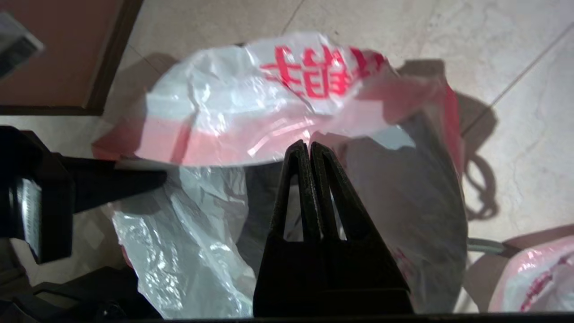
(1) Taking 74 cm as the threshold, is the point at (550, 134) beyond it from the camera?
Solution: no
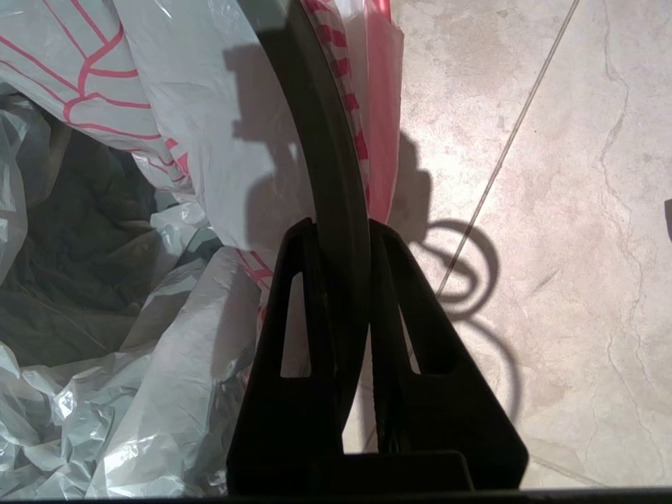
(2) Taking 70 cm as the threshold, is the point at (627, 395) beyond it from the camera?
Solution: no
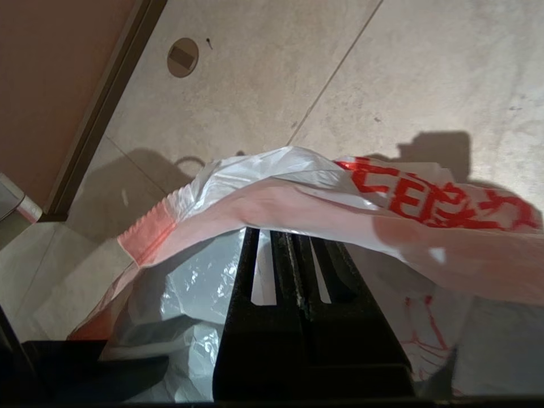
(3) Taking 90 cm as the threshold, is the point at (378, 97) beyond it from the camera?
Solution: no
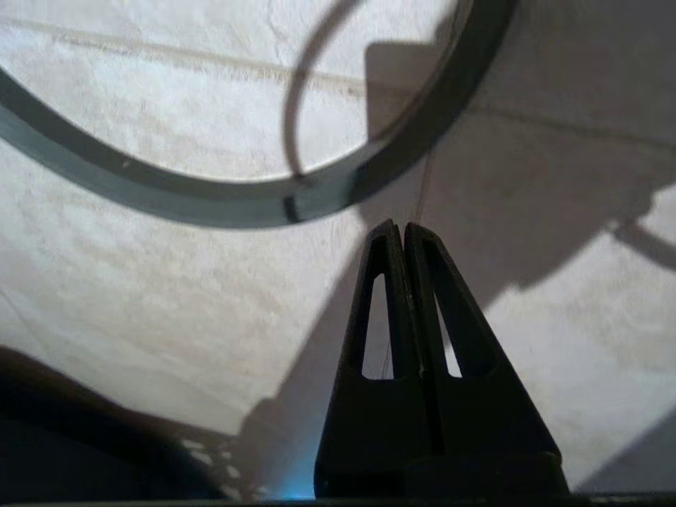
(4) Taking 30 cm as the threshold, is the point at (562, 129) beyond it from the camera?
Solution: no
